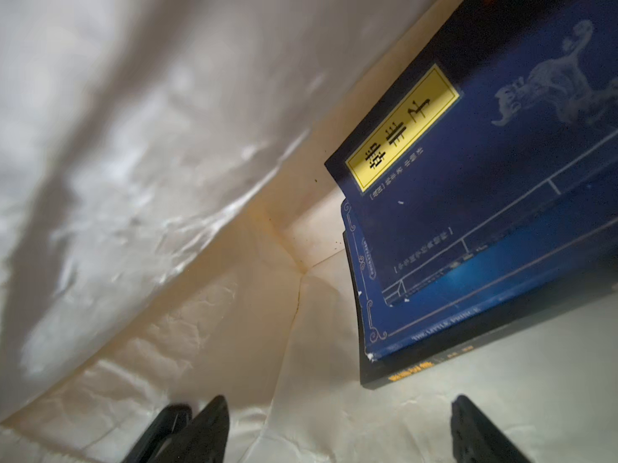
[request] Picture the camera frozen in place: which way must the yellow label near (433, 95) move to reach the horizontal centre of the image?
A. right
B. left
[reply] B
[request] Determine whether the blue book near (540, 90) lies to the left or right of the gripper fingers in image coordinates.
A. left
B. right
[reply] B
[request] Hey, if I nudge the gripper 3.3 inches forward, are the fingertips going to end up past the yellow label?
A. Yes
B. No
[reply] B
